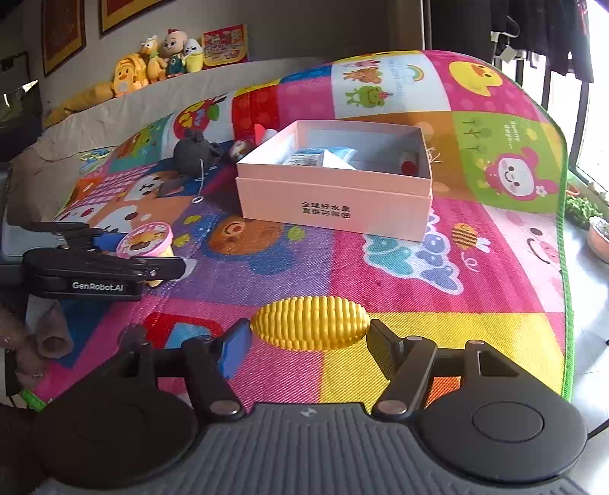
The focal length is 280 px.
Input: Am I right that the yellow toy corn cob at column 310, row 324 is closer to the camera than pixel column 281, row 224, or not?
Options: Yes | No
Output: Yes
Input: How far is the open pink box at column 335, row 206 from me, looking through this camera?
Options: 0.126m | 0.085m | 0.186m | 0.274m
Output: 0.274m
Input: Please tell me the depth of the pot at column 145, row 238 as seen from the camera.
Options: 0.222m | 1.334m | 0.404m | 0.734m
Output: 0.222m
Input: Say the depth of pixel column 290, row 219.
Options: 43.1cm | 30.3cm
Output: 30.3cm
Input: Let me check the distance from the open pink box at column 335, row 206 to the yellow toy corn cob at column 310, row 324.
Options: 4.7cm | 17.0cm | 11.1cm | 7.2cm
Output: 17.0cm
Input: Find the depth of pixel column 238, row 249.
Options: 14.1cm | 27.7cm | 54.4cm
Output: 27.7cm
